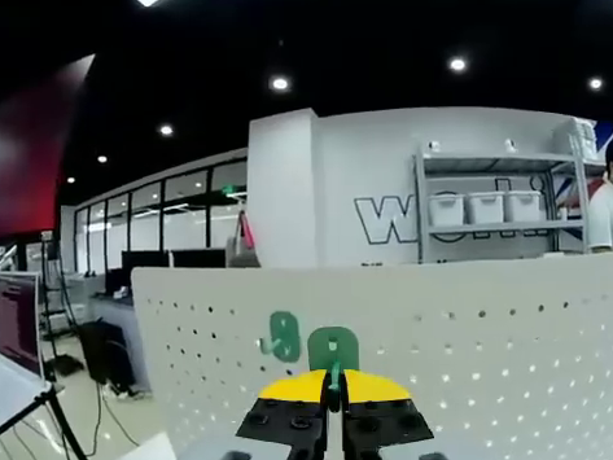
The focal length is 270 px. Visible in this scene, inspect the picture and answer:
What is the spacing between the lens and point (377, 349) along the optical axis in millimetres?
186

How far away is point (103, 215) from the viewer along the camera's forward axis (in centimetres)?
482.9

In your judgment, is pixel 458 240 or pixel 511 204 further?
pixel 458 240

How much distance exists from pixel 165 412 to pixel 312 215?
229.2 centimetres

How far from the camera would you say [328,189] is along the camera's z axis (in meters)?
2.771

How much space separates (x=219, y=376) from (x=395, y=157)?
105.04 inches

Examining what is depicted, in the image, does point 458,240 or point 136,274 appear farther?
point 458,240

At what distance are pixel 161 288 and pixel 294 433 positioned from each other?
0.261 metres

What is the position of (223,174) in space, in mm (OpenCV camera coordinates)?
(-1192, -798, 3747)

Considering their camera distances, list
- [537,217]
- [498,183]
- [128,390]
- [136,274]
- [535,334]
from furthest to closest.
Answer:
1. [498,183]
2. [128,390]
3. [537,217]
4. [136,274]
5. [535,334]

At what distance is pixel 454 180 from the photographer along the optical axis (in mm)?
2322

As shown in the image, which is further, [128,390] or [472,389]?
[128,390]

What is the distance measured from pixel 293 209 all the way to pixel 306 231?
248 mm

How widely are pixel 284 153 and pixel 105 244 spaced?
184.64 inches

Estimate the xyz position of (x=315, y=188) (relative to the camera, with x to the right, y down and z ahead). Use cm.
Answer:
(8.3, -39.5, 259.4)

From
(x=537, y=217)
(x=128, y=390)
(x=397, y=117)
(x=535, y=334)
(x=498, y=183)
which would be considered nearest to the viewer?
(x=535, y=334)

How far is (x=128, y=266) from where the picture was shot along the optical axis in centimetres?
228.6

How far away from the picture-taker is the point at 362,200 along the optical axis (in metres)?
2.645

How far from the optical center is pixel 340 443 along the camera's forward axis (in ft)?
0.628

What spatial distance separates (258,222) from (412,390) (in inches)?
102.09

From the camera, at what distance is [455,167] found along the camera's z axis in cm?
205.6

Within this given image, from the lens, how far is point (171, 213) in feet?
13.343

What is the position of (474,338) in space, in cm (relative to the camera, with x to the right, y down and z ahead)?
(12.1, 7.9, 16.1)
